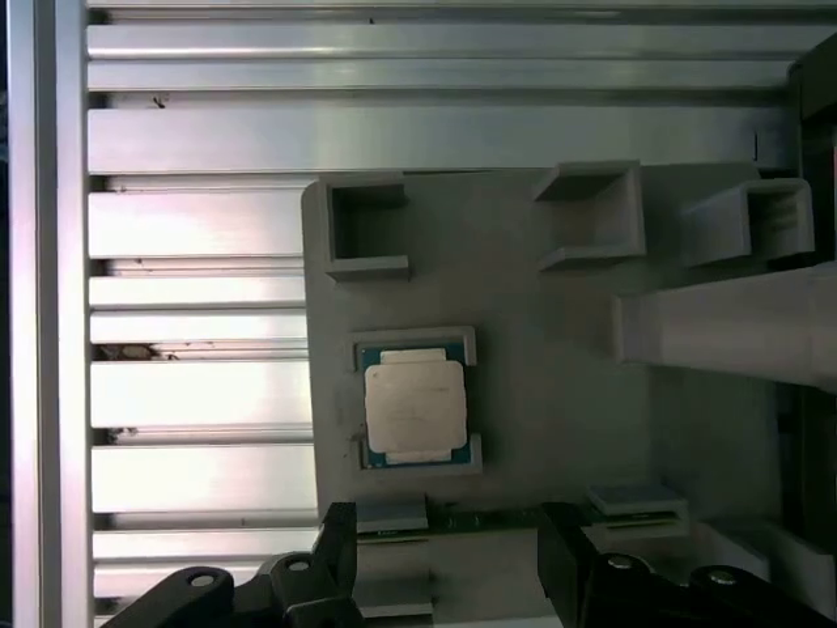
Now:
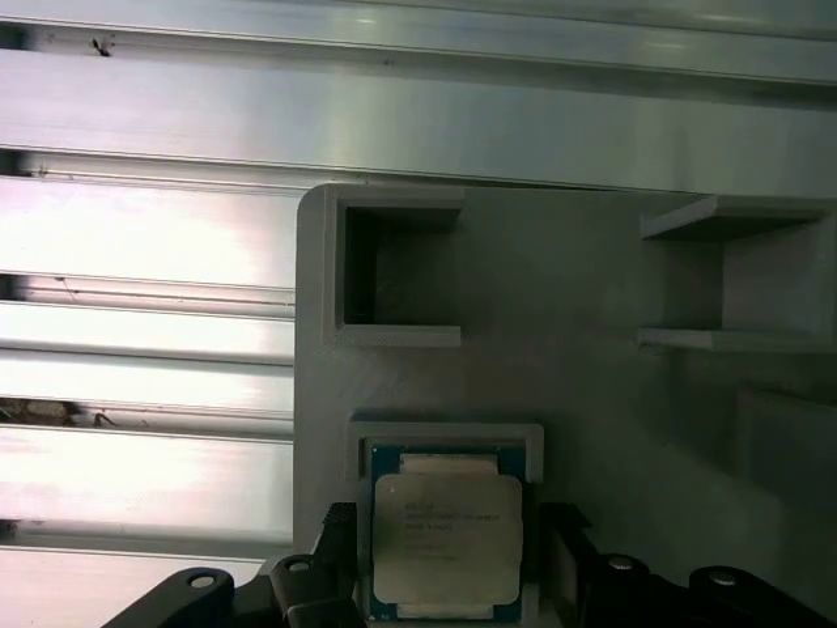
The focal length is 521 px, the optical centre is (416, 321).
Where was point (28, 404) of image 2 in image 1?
[123, 349]
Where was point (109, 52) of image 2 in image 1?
[164, 105]
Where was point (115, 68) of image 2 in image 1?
[168, 115]
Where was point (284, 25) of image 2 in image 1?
[282, 78]
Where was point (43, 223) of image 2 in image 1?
[126, 222]
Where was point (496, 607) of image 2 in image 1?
[453, 451]
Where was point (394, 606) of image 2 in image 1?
[383, 455]
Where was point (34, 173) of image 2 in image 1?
[117, 190]
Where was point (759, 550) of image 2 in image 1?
[636, 408]
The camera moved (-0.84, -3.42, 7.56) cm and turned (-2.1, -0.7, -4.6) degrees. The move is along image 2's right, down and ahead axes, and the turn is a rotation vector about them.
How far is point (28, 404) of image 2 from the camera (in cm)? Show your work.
Same point in image 1: (123, 349)
Lens distortion: small
With the camera's turn undone = (123, 349) rotated by (2.1, 0.7, 4.6) degrees = (131, 307)
Disparity in x = 131 - 28 = 103 px
Pixels from centre = 131 - 416 = -285 px
Depth = (focal length × move right - pixels from centre × move ahead) / disparity = (521 × (-0.84) - (-285) × 7.56) / 103 = (-437.64 - (-2154.6)) / 103 = 1716.96 / 103 = 16.7 cm
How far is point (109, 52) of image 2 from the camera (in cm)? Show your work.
Same point in image 1: (164, 105)
Lens distortion: small
With the camera's turn undone = (164, 105) rotated by (2.1, 0.7, 4.6) degrees = (187, 64)
Disparity in x = 187 - 109 = 78 px
Pixels from centre = 187 - 416 = -229 px
Depth = (focal length × move right - pixels from centre × move ahead) / disparity = (521 × (-0.84) - (-229) × 7.56) / 78 = (-437.64 - (-1731.24)) / 78 = 1293.6 / 78 = 16.6 cm
